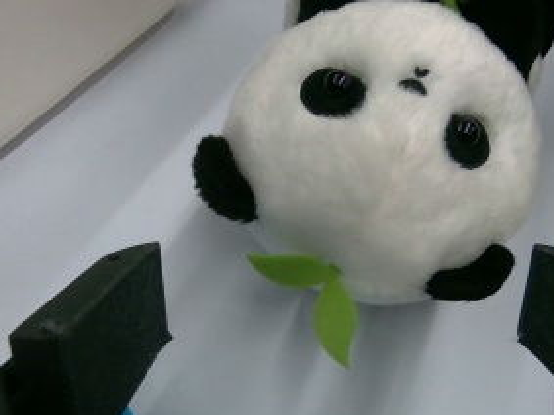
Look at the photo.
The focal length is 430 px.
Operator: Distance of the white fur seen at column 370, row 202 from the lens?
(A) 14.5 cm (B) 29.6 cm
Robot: A
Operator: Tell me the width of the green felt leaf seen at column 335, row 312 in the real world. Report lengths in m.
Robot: 0.016 m
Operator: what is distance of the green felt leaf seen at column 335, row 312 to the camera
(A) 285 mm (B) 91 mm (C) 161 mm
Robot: C
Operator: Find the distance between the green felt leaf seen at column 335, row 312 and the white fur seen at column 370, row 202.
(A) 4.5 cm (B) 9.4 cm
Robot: A
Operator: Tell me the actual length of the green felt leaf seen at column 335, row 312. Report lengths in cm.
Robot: 2.8 cm
